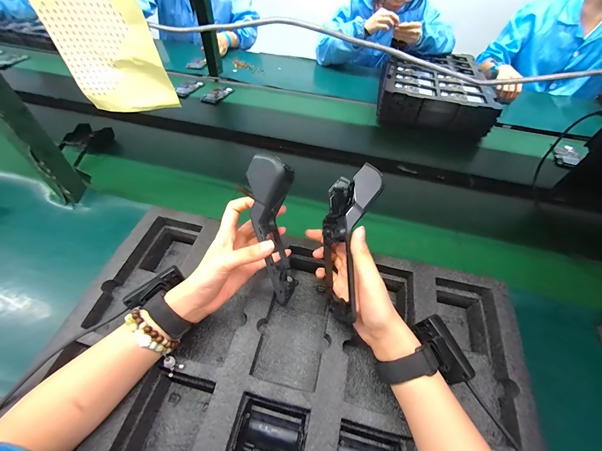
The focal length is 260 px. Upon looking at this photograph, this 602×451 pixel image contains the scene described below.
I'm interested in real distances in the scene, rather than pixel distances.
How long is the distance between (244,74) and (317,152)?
55.8 cm

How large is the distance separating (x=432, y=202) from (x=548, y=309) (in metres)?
0.318

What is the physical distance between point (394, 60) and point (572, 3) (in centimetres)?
65.6

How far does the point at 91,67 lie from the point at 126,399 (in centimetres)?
41.2

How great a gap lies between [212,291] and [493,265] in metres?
0.527

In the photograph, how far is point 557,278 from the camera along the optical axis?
0.481 meters

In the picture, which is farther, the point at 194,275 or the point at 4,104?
the point at 4,104

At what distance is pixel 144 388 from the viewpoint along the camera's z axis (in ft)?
1.020

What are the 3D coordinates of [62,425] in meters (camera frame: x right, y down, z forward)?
(-0.232, 0.194, 0.257)

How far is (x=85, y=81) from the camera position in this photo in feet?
1.156

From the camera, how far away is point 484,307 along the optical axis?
1.331ft

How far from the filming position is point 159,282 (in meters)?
0.325

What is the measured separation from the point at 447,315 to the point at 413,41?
101.5cm

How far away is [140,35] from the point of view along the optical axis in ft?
1.022

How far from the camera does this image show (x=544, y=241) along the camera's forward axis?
62.5 centimetres

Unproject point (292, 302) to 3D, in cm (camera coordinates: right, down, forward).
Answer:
(-1.5, 12.9, 44.0)

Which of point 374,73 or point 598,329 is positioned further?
point 374,73

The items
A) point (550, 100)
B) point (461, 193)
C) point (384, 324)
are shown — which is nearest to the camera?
point (384, 324)

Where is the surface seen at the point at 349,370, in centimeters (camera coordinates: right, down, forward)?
(6.4, 19.2, 35.0)

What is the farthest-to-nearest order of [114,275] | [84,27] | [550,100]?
[550,100] > [114,275] > [84,27]

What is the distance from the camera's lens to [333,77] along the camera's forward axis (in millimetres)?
1102

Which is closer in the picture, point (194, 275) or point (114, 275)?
point (194, 275)

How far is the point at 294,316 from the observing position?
15.26 inches
